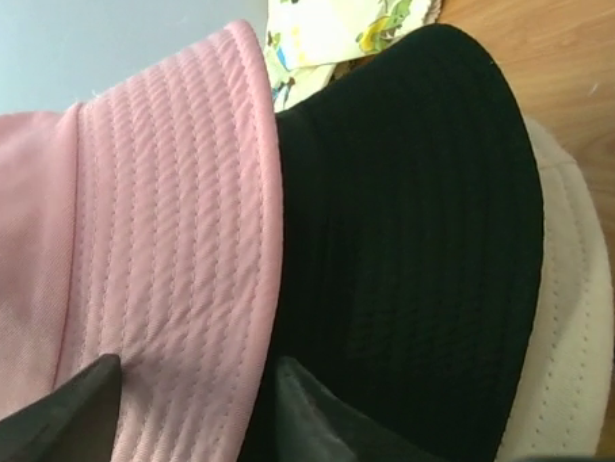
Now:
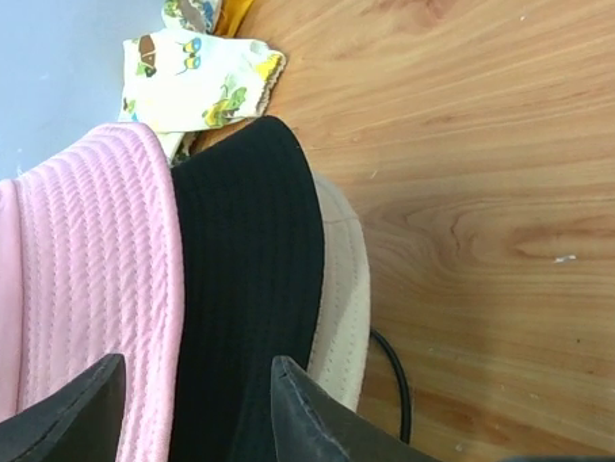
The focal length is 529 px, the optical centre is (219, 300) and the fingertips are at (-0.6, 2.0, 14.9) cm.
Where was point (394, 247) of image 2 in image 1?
out of view
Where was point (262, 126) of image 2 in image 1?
[425, 35]
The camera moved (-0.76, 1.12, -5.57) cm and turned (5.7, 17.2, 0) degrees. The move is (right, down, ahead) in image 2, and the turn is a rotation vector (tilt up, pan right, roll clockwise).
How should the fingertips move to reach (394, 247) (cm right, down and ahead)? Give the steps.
Match in image 1: out of view, so can't triangulate
Depth by eye ~ 34.3 cm
Right of the camera = (x - centre x) * depth / focal length = (394 - 219) * 34.3 / 529 = 11.3 cm
Down from the camera = (y - centre y) * depth / focal length = (247 - 300) * 34.3 / 529 = -3.4 cm
From the fingertips = (right, down, depth) - fingertips = (11.3, -3.4, 34.3) - (-0.6, 2.0, 14.9) = (11.9, -5.4, 19.4) cm
Between the fingers? no
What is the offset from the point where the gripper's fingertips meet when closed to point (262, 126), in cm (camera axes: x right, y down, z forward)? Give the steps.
Match in image 1: (425, 35)
Lens distortion: small, but the parallax is too slight for a reliable depth
Depth by eye ~ 26.2 cm
Right of the camera = (x - centre x) * depth / focal length = (262 - 219) * 26.2 / 529 = 2.1 cm
Down from the camera = (y - centre y) * depth / focal length = (126 - 300) * 26.2 / 529 = -8.6 cm
From the fingertips = (right, down, depth) - fingertips = (2.1, -8.6, 26.2) - (-0.6, 2.0, 14.9) = (2.7, -10.6, 11.3) cm
Between the fingers? no
